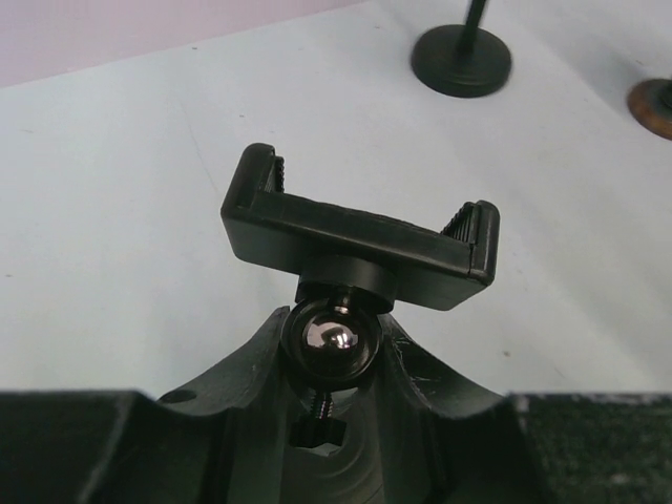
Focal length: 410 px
Work out which of point (x=244, y=336) and point (x=19, y=152) is closer to the camera.
Answer: Point (x=244, y=336).
Work out which of point (x=174, y=337) and point (x=154, y=129) is closer to the camera.
Answer: Point (x=174, y=337).
At what distance from the camera does point (x=470, y=128) appear? In m, please.
Answer: 0.407m.
is point (x=139, y=154) closer than 0.9m to the camera
Answer: Yes.
How far away does point (x=142, y=92) sit from the point where this was shot? In m, please.
Answer: 0.423m.
